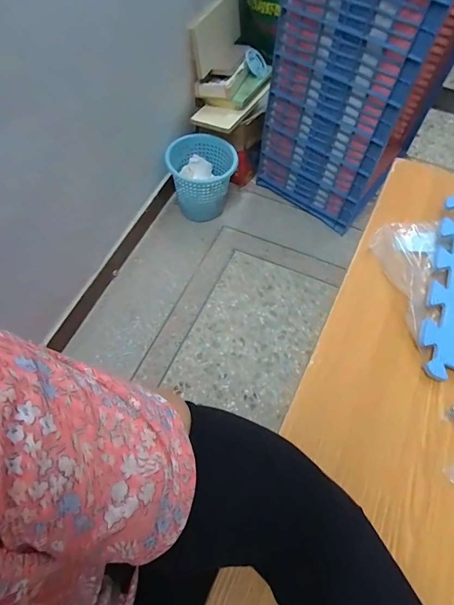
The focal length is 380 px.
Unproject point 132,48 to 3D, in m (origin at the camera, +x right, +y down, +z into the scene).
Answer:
(-0.169, -0.453, 0.679)

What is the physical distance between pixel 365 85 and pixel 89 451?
1.273m

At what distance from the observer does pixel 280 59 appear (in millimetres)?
1255

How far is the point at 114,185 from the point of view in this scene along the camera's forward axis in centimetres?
104.0

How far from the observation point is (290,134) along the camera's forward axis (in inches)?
55.98

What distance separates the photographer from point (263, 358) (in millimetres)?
1303

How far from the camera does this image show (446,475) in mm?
390

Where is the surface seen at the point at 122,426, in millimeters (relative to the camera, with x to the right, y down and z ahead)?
(-51, 61, 187)

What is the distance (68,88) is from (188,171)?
33.69 inches

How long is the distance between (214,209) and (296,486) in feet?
4.606

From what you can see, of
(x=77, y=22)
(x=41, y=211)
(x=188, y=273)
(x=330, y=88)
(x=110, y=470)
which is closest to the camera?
(x=110, y=470)

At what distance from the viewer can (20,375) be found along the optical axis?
0.542 feet

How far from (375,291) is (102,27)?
1.908 ft

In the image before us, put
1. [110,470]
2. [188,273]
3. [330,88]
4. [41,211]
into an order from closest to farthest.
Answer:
[110,470], [41,211], [330,88], [188,273]

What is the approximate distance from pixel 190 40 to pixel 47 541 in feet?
5.106

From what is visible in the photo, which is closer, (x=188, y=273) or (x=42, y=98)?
(x=42, y=98)

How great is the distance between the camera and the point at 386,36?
1.016 meters

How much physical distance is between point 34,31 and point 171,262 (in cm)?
95.9

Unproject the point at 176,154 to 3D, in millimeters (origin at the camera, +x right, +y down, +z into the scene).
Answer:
(-195, -574, 1474)

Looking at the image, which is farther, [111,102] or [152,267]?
[152,267]

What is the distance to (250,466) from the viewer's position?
0.885 ft

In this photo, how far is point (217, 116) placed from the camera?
1485mm

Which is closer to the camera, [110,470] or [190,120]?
[110,470]
